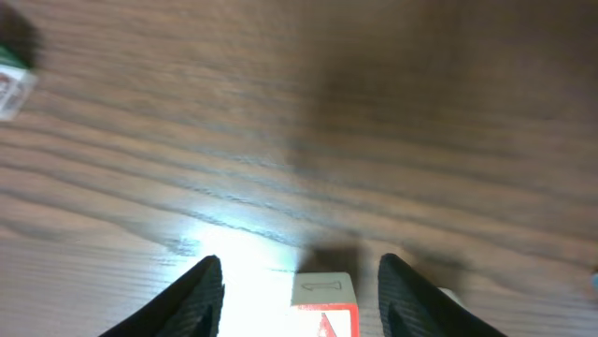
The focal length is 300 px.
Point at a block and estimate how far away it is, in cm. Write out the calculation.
Position in the image: (325, 307)
Endpoints: (291, 304), (357, 304)
Apparent span = 357 − 291 = 66 px
Actual span ≈ 2.9 cm
Depth = focal length × actual span ÷ apparent span = 300 × 2.9 ÷ 66 = 13.2 cm
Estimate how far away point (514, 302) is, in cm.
15.7
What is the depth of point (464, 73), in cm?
14.6
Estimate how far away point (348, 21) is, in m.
0.146
